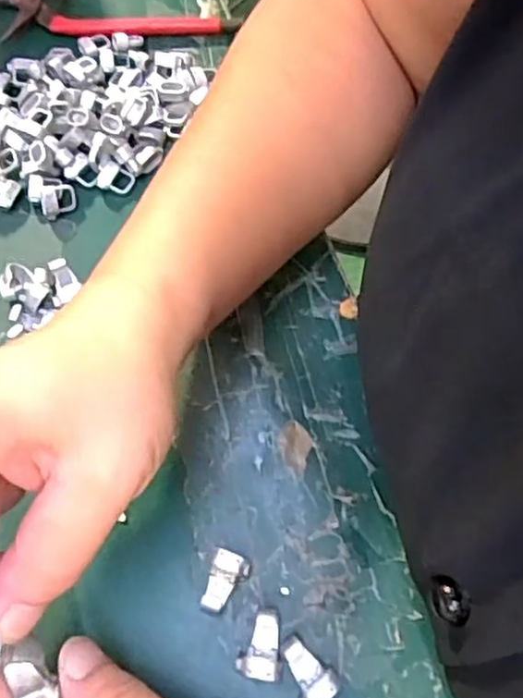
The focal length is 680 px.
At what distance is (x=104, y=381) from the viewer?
198mm

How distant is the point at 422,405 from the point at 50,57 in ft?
0.92

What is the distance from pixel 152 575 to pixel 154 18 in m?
0.28

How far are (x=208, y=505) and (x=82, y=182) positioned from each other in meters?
0.17

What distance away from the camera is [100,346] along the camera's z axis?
0.666ft

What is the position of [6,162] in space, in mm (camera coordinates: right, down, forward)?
(-127, -93, 327)

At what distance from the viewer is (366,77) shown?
0.27 metres

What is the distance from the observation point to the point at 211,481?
11.02 inches

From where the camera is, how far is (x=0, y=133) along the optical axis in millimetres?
329

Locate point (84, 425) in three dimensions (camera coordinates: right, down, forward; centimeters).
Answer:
(-5.0, 2.1, 19.0)

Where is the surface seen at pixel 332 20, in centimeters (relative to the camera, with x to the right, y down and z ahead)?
(2.9, -13.4, 26.8)

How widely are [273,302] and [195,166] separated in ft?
0.27

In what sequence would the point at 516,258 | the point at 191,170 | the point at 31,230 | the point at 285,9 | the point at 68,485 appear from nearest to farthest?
the point at 516,258
the point at 68,485
the point at 191,170
the point at 285,9
the point at 31,230

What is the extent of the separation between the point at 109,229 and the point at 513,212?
210mm

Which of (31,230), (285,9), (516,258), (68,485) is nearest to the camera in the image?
(516,258)

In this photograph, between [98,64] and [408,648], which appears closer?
[408,648]

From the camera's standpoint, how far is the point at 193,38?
36.4 centimetres

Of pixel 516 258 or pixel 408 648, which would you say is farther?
pixel 408 648

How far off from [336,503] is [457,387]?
0.12 meters

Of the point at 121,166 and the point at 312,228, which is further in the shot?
the point at 121,166

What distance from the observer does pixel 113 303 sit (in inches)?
8.38

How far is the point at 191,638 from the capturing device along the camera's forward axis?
0.850ft

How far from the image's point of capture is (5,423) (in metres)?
0.18
